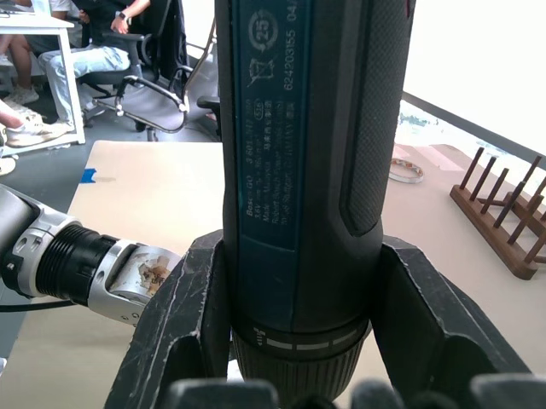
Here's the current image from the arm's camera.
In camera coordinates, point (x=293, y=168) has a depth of 61 millimetres.
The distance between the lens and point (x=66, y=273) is 264 millimetres.
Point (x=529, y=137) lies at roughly 762 millimetres from the camera.
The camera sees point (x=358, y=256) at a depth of 70 millimetres.
